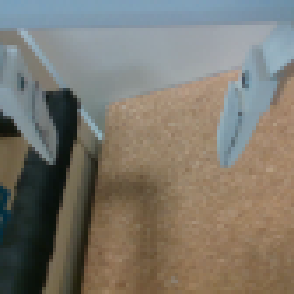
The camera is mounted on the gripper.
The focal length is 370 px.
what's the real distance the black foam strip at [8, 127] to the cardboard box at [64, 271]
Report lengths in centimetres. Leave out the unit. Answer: 15.6
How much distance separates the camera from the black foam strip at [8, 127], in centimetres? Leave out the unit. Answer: 31.4
